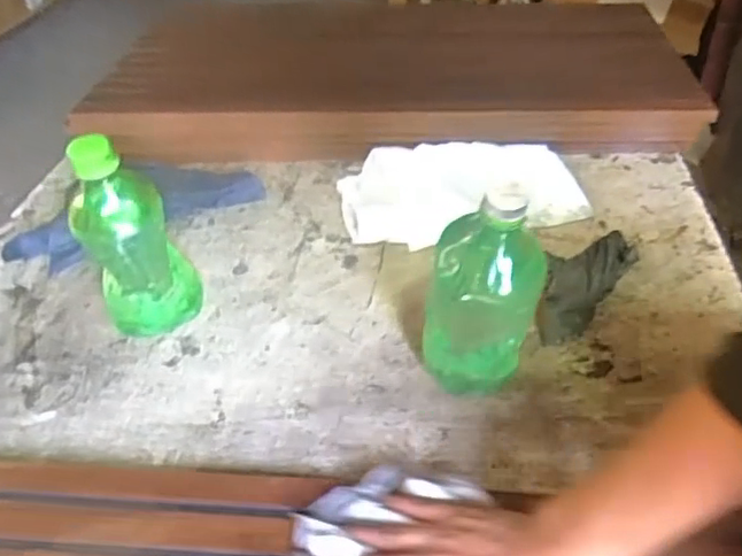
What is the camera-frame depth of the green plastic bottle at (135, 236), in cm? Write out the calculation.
Edge pixels: (77, 135), (173, 331)
Physical size across the line of sight ~ 18.5 cm
Apparent size = sqrt((173 - 77)**2 + (331 - 135)**2) = 218 px
Focal length ~ 640 px
Distance = focal length * physical size / apparent size = 640 * 18.5 / 218 = 54.3 cm
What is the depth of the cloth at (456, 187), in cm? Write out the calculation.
Edge pixels: (341, 215), (571, 172)
Physical size across the line of sight ~ 27.2 cm
Apparent size = sqrt((571 - 341)**2 + (215 - 172)**2) = 234 px
Distance = focal length * physical size / apparent size = 640 * 27.2 / 234 = 74.4 cm
